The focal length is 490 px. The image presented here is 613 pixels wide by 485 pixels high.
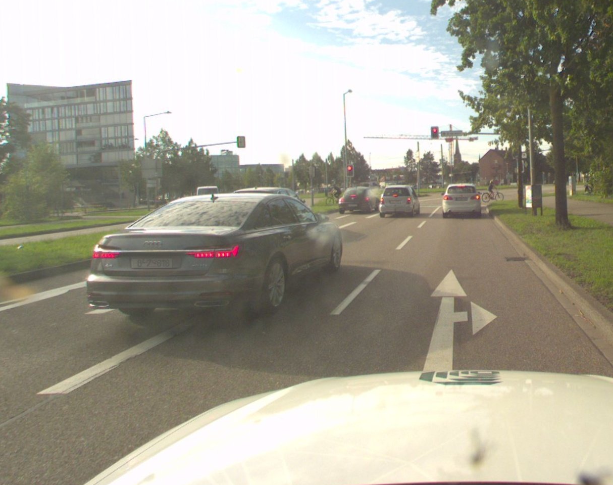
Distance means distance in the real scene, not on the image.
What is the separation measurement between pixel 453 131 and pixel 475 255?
29.4 metres

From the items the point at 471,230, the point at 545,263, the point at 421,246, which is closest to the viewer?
the point at 545,263

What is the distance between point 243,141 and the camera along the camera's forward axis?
43.5 metres

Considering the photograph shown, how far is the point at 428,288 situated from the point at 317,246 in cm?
193

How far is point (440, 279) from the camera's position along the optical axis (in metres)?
7.91

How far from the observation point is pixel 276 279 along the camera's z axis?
643cm

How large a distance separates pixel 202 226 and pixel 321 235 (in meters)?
3.01

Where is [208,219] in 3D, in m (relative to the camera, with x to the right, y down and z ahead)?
(-1.01, -0.27, 6.06)

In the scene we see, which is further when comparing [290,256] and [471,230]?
[471,230]

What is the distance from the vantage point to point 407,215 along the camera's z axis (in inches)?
973

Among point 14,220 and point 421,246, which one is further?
point 14,220

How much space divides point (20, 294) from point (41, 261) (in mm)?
2229

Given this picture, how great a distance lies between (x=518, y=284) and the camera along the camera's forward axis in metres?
7.09

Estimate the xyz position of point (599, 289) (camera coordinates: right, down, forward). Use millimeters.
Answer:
(3623, 644, 5523)

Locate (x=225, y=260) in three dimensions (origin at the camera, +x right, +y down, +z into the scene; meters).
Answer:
(-0.75, 0.17, 5.60)

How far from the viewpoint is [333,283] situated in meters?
8.22

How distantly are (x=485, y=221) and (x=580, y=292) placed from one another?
1406 cm

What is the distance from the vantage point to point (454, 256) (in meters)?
10.2

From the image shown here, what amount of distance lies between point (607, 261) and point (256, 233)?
566cm

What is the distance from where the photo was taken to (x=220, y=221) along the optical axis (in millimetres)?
5495

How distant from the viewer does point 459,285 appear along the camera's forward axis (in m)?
7.24

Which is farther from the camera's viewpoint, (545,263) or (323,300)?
(545,263)

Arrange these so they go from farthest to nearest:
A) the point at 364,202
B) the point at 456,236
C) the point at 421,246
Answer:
the point at 364,202
the point at 456,236
the point at 421,246
